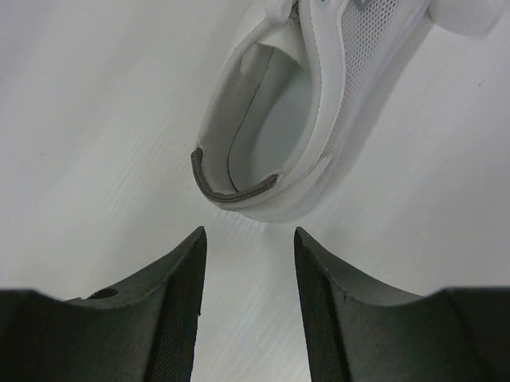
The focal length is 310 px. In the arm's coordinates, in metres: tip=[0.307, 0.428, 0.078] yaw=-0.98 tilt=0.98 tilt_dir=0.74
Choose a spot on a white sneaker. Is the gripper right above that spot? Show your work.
White sneaker: pixel (307, 60)
Where the gripper would land: (271, 231)
Offset right in the picture ≈ 0.030 m
Offset up in the picture ≈ 0.080 m
Picture right, in the arm's axes = (cos(yaw), sin(yaw)) = (cos(-0.98), sin(-0.98)) = (0.557, -0.830)
Picture up, in the arm's axes = (-sin(yaw), cos(yaw)) = (0.830, 0.557)
Move = offset right × picture right + offset up × picture up = 0.030 × (0.557, -0.830) + 0.080 × (0.830, 0.557) = (0.083, 0.020) m
Goal = tip + move = (0.307, 0.428) + (0.083, 0.020) = (0.390, 0.448) m
Distance to move = √(0.083² + 0.020²) = 0.085 m
Lined up (within 0.02 m)? 0.085 ≥ 0.02, so no
